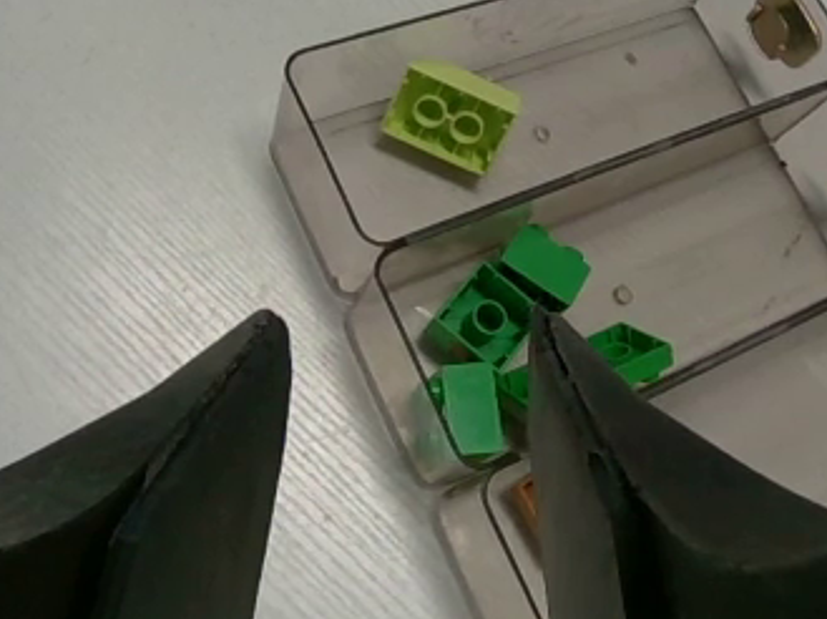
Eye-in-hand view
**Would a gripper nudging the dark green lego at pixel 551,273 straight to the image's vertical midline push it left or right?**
left

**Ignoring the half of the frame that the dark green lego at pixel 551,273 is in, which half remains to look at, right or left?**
left

